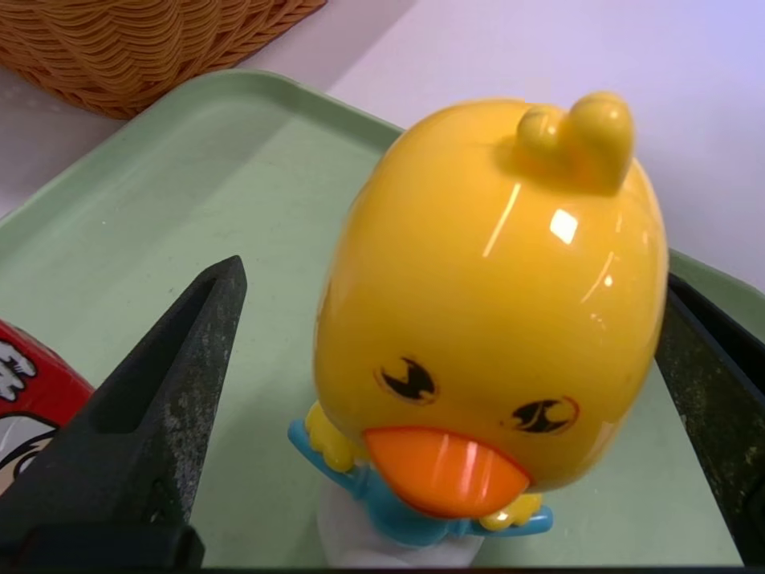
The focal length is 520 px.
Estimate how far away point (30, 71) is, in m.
0.217
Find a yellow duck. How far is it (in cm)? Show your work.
Location: (490, 314)
Endpoints: (444, 518), (538, 105)
Size in pixels = sqrt((538 - 444)^2 + (518 - 105)^2) = 424 px
Actual size: about 5.0 cm
Depth = focal length * actual size / size in pixels = 520 * 5.0 / 424 = 6.1 cm
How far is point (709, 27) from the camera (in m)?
0.317
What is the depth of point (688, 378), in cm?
9.7
